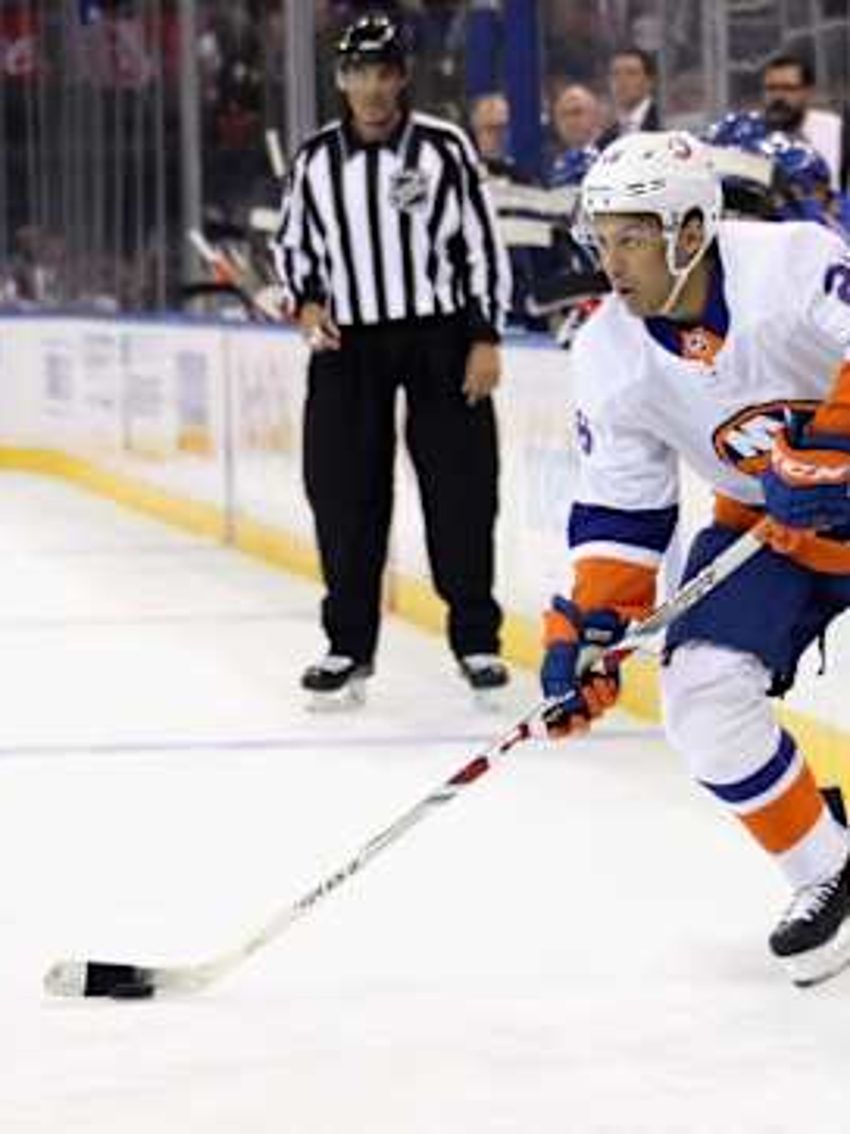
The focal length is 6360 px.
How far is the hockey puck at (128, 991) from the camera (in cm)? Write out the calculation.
Edges: (109, 992), (154, 991)
Actual size: about 4.8 cm
Size in pixels = sqrt((154 - 109)^2 + (992 - 991)^2) = 45 px
Depth = focal length * actual size / size in pixels = 6360 * 4.8 / 45 = 678.4 cm
